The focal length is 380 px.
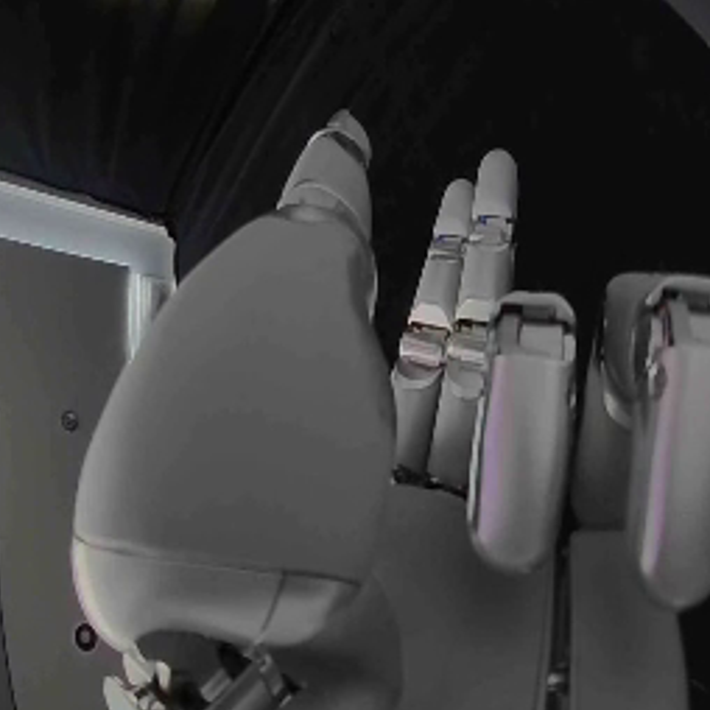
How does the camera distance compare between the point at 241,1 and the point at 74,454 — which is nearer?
the point at 241,1

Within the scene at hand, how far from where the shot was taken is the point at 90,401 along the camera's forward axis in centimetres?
132.8

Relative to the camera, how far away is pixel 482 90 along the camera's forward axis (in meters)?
0.457

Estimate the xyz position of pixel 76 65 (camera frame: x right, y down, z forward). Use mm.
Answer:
(-1007, -773, 950)

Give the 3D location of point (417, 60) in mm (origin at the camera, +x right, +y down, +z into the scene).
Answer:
(108, -390, 543)

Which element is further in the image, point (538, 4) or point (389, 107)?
point (389, 107)

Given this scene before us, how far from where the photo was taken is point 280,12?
2.955 ft

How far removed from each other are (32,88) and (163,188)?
685 mm

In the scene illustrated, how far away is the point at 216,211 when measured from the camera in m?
1.194

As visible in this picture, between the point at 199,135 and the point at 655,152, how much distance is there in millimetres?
1443

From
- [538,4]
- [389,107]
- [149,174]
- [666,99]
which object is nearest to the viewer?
[666,99]

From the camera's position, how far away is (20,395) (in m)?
1.182

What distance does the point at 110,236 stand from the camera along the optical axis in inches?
60.02

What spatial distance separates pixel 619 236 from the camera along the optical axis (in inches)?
13.26

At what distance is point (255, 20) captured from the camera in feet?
3.007

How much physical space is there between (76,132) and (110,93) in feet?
0.968

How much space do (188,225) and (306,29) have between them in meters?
0.900

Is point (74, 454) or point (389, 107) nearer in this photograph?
point (389, 107)

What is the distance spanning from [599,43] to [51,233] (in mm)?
1967

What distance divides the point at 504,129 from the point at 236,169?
2.967 ft

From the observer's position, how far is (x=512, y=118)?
423mm

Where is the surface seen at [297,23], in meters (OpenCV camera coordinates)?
(-0.157, -0.706, 0.840)

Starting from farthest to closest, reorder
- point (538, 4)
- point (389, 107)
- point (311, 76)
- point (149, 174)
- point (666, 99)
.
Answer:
point (149, 174) > point (311, 76) > point (389, 107) > point (538, 4) > point (666, 99)
